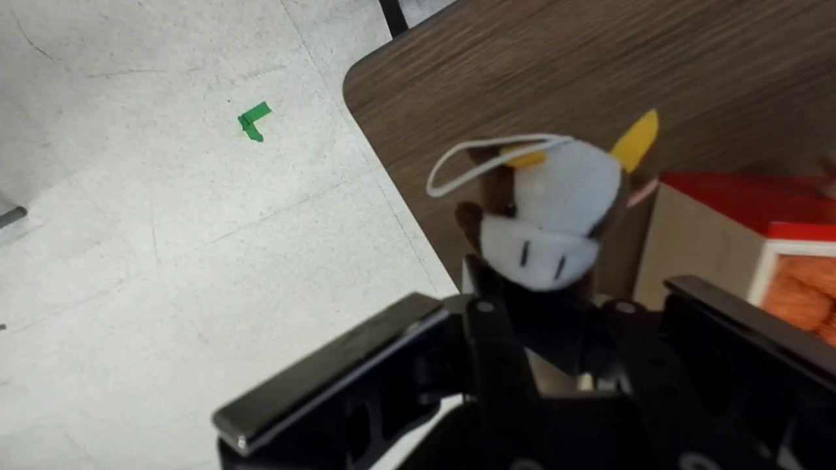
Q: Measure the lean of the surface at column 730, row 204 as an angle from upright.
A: About 5°.
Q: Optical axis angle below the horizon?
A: About 65°.
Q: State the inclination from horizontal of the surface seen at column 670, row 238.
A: About 89°.
